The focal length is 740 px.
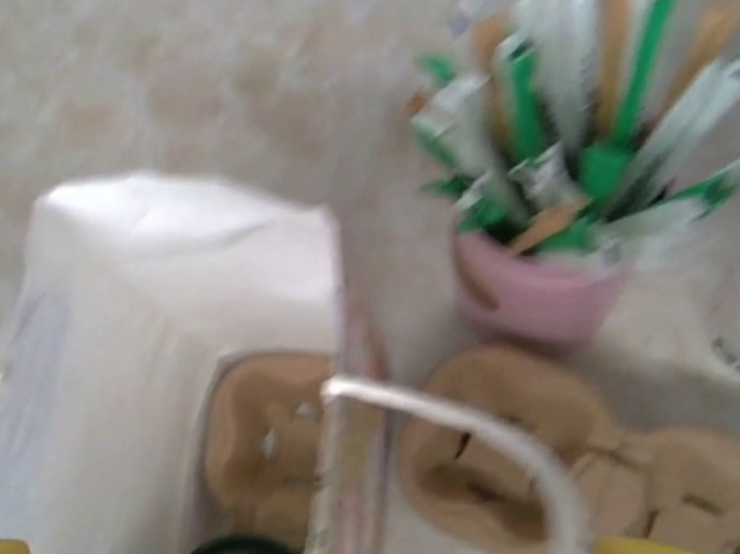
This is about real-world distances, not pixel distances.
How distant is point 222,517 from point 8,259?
0.277m

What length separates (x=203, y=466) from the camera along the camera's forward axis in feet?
1.515

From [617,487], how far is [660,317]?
15.1 centimetres

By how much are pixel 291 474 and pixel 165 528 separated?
0.088 metres

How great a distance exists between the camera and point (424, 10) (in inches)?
23.96

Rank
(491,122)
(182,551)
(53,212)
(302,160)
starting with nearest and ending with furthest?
(53,212) → (491,122) → (182,551) → (302,160)

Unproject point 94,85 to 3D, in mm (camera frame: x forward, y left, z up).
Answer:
(619, 237, 165)

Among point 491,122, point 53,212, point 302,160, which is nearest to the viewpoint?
point 53,212

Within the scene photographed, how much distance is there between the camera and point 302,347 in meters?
0.470

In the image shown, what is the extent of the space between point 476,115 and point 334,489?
0.181m

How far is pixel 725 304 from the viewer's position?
43.4cm

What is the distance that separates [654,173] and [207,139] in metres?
0.352

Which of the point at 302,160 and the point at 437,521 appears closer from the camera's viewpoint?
the point at 437,521

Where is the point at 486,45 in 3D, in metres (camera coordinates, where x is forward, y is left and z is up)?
(0.318, -0.048, 0.097)

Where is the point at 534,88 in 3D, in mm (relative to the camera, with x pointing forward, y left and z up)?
(341, -74, 85)

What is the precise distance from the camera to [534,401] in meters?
0.416

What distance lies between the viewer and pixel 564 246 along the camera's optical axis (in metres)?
0.315

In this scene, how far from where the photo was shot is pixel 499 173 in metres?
0.350

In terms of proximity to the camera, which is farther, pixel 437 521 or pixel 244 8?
pixel 244 8

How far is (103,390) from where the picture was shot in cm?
32.7

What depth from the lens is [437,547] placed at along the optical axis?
0.456 m

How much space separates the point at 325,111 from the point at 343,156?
0.044 metres

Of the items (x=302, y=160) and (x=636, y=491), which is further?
(x=302, y=160)
